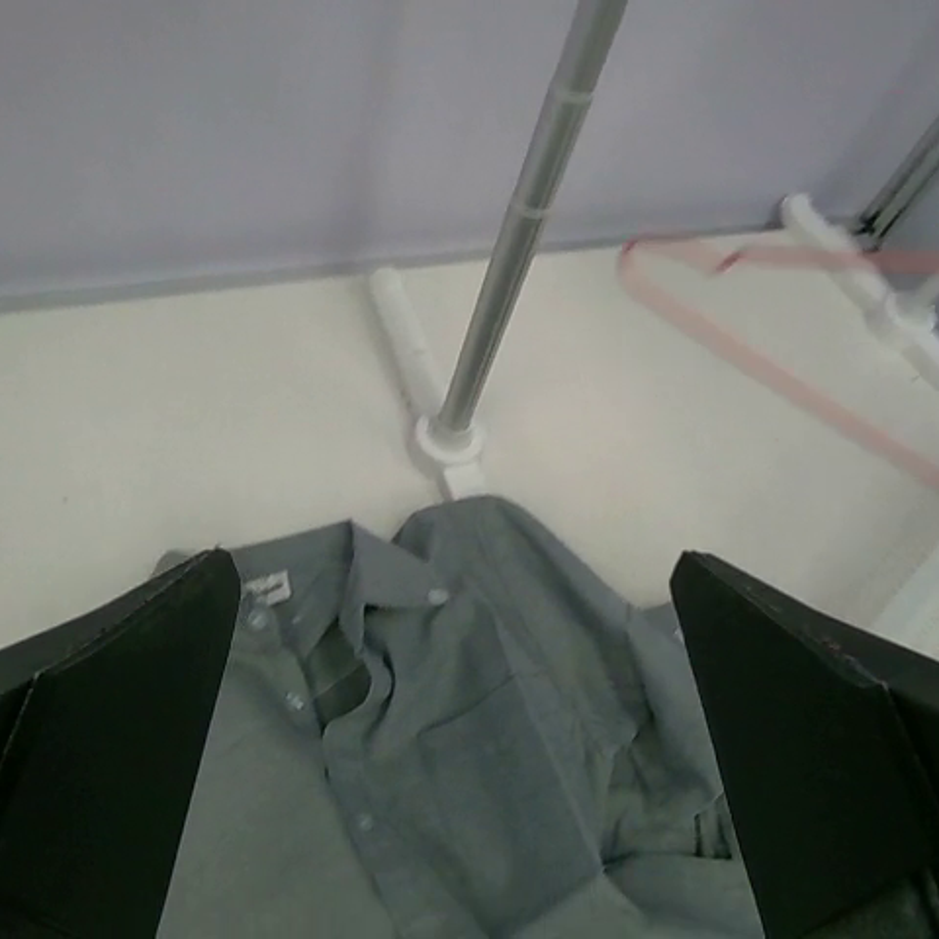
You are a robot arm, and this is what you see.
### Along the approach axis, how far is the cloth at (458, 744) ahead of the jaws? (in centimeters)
10.0 cm forward.

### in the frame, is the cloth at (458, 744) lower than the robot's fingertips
Yes.

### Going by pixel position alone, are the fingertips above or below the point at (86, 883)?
Above.

